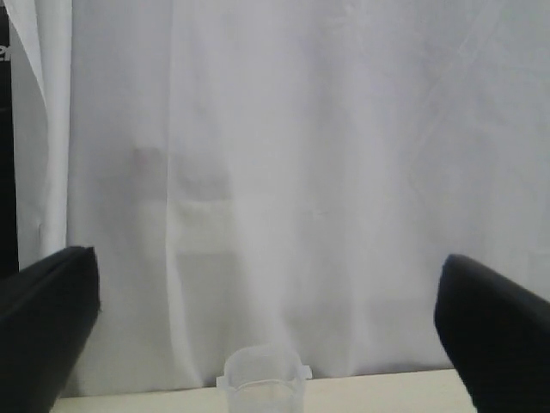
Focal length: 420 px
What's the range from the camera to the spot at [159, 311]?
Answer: 57.2 cm
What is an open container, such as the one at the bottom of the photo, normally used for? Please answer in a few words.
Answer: Holding liquids or small items
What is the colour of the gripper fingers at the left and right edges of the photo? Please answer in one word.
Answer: Black
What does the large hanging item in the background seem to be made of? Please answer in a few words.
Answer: Thin fabric
